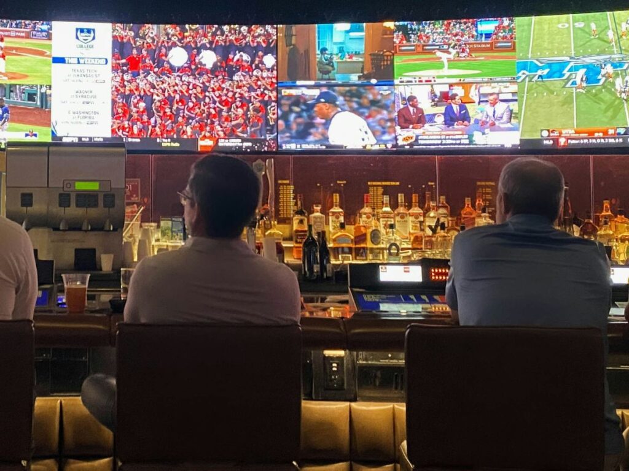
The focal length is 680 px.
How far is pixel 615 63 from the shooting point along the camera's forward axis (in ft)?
13.1

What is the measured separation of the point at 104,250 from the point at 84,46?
50.4 inches

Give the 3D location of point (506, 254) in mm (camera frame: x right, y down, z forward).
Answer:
(472, 48, 1684)

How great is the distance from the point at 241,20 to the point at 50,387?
2.67 metres

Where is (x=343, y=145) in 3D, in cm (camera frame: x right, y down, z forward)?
(17, -54, 408)

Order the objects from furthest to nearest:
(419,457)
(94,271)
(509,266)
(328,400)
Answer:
(94,271) → (328,400) → (509,266) → (419,457)

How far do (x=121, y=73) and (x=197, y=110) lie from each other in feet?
1.69

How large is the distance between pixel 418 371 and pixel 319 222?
2731 millimetres

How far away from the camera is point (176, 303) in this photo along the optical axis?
4.95ft

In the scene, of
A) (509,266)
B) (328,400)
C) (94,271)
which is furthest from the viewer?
(94,271)

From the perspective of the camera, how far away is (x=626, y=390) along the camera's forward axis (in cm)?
225

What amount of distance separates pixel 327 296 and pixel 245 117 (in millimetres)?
1401

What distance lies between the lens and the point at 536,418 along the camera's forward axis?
1330 mm

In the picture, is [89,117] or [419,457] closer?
[419,457]

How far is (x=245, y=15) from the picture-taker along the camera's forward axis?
420 centimetres

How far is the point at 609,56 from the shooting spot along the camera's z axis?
3.99 m

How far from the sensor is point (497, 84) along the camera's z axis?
4.06 meters

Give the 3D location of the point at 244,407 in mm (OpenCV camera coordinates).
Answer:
(-139, 344, 1366)

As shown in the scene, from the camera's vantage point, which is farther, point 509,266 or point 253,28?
point 253,28

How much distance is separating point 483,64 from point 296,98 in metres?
1.13

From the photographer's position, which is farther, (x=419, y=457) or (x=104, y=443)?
(x=104, y=443)

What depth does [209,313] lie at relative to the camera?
1511mm

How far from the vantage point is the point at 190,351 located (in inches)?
52.9
